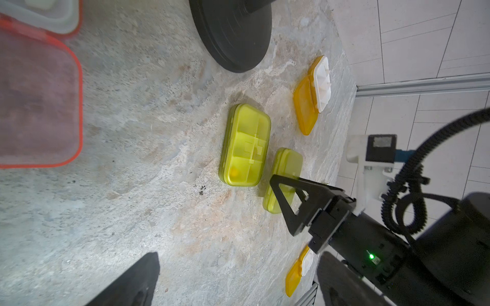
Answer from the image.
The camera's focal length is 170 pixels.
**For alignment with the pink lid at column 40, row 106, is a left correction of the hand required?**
yes

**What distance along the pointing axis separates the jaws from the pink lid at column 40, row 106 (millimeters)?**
43 millimetres

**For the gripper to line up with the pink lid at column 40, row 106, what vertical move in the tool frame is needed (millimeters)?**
up by 70 millimetres

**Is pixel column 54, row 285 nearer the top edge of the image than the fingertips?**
no

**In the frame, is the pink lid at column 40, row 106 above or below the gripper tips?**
above

